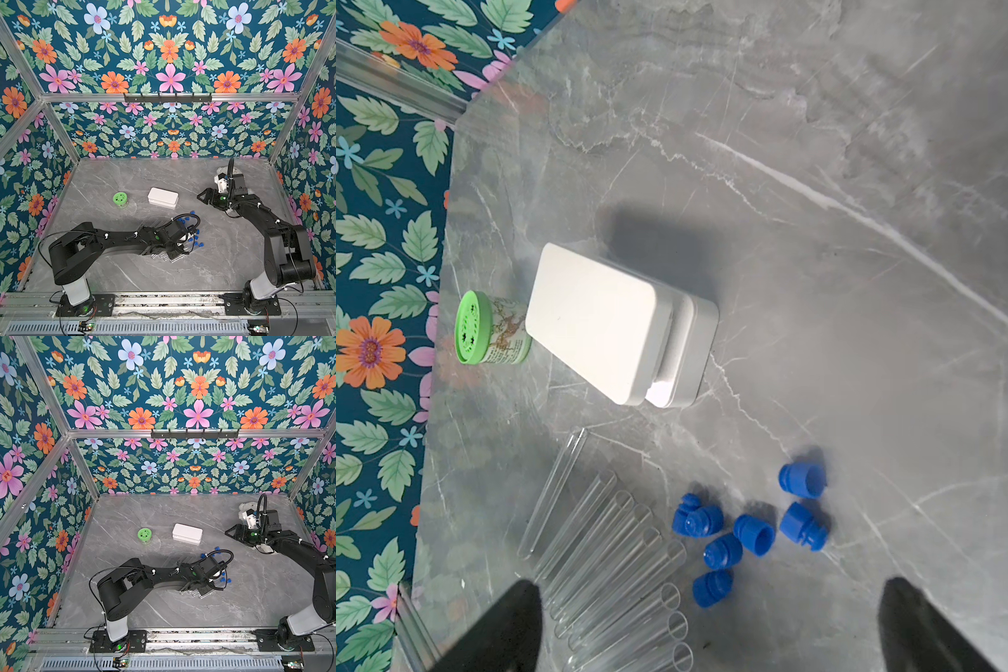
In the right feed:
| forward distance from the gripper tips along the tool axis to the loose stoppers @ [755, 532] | 0.095 m. |
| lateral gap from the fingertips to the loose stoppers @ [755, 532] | Right by 0.028 m. |
